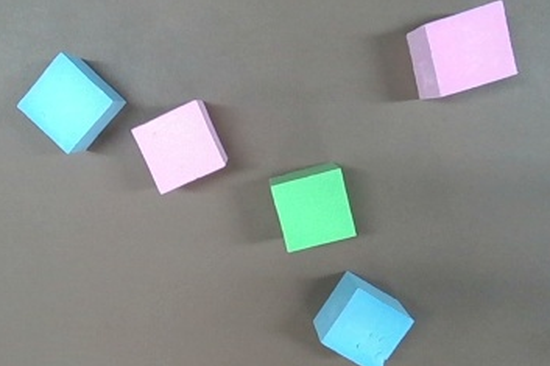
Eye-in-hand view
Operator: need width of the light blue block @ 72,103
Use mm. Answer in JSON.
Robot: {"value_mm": 66}
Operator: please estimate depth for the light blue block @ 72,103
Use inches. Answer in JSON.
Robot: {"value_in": 19.9}
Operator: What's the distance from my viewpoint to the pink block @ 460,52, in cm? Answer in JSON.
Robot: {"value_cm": 48.0}
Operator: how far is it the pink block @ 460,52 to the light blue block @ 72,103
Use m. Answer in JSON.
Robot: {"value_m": 0.319}
